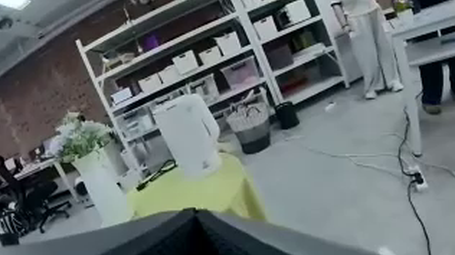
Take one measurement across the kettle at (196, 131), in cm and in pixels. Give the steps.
True size ≈ 17.1 cm
Edges: (167, 147), (216, 122)
Size in pixels = √((216 - 167)² + (147 - 122)²) = 55 px
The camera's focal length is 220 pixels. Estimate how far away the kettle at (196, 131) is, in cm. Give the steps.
Distance from the camera = focal length · true size / size in pixels = 220 · 17.1 / 55 = 68.4 cm
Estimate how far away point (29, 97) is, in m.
3.19
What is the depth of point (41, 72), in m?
3.13
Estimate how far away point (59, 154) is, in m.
0.53
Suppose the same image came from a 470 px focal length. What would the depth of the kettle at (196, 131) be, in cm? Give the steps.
Distance from the camera = focal length · true size / size in pixels = 470 · 17.1 / 55 = 146.1 cm
